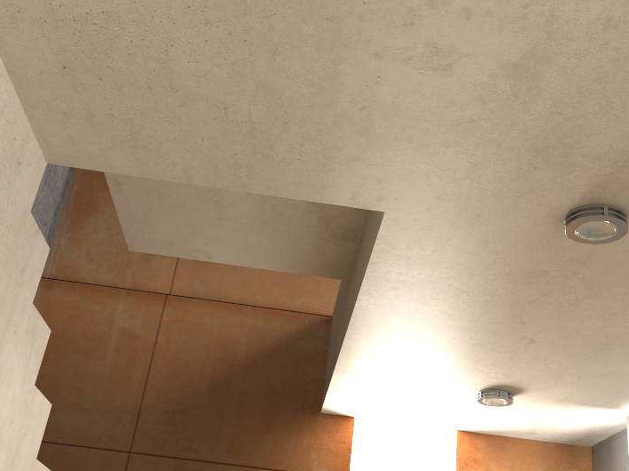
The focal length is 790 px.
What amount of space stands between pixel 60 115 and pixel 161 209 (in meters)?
1.11

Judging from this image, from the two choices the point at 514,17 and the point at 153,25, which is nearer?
the point at 514,17

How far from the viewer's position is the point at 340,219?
3.08 meters

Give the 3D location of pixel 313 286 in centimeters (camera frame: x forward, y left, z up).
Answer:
(504, 0, -32)

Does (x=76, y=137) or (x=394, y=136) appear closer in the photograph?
(x=394, y=136)

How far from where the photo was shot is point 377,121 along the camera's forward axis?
194 centimetres

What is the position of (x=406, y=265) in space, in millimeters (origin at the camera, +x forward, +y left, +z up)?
(2671, -311, -101)

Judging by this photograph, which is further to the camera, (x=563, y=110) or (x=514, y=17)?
(x=563, y=110)

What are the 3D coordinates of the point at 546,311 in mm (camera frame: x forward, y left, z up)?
(2882, -856, -281)

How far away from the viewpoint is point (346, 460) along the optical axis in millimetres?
4490

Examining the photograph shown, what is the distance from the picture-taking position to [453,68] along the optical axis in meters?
1.72

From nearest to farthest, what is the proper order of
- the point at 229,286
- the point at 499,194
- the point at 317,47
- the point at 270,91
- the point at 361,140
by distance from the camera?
1. the point at 317,47
2. the point at 270,91
3. the point at 361,140
4. the point at 499,194
5. the point at 229,286

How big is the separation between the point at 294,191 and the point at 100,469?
8.94ft

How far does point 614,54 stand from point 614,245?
0.90 meters

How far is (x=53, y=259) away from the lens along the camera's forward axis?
16.4 ft

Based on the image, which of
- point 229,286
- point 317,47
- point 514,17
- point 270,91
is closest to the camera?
point 514,17

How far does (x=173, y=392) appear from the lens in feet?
15.1

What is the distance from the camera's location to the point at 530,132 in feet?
6.23

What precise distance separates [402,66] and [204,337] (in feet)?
10.7

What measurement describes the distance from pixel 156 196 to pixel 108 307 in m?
1.88

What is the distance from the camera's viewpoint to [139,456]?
443 cm

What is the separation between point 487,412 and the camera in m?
4.20

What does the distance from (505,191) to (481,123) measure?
335 millimetres
